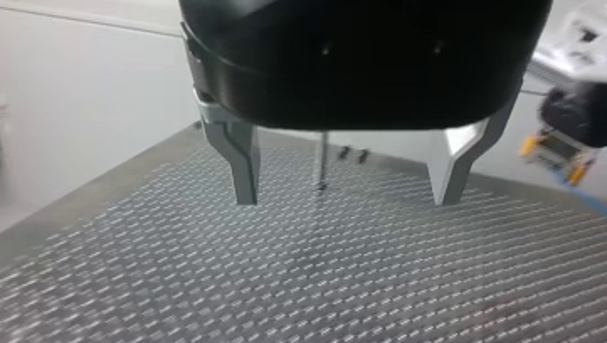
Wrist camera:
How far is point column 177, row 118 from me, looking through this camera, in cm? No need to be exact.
~145 cm
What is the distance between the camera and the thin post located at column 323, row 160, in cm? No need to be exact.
~65 cm
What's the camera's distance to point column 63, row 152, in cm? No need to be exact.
~166 cm
